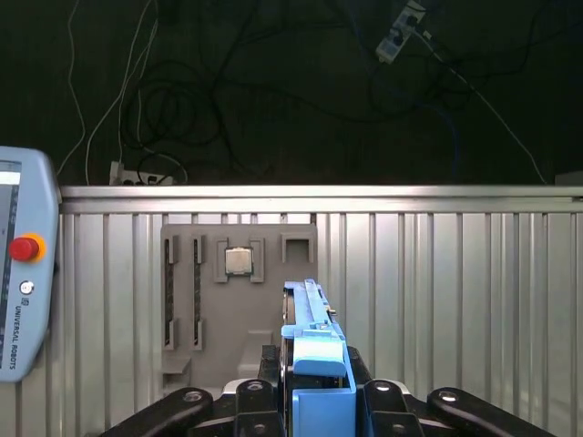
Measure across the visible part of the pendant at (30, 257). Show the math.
Actual size: about 28.0 cm
Endpoints: (30, 149), (30, 370)
Size in pixels = 370 - 149 = 221 px
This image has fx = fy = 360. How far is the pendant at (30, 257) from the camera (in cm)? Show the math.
Distance from the camera = focal length * actual size / size in pixels = 360 * 28.0 / 221 = 45.6 cm
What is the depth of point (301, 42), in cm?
132.1
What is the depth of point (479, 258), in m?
0.49
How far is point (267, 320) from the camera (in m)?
0.48
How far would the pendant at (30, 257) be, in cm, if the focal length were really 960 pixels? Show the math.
Distance from the camera = focal length * actual size / size in pixels = 960 * 28.0 / 221 = 121.6 cm
